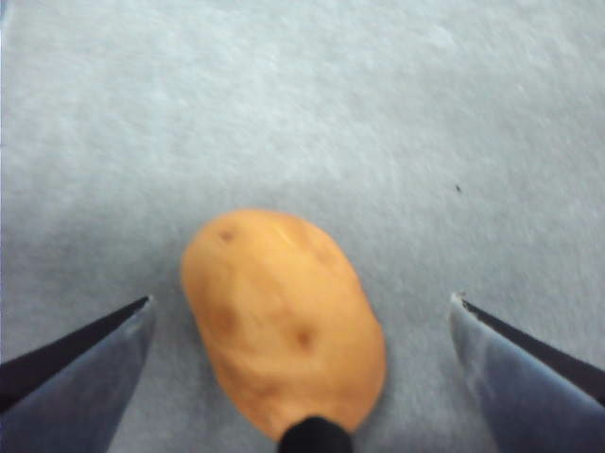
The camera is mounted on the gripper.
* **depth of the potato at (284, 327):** 13.0cm
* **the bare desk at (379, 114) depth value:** 24.1cm
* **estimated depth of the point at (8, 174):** 19.5cm
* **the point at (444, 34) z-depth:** 27.7cm
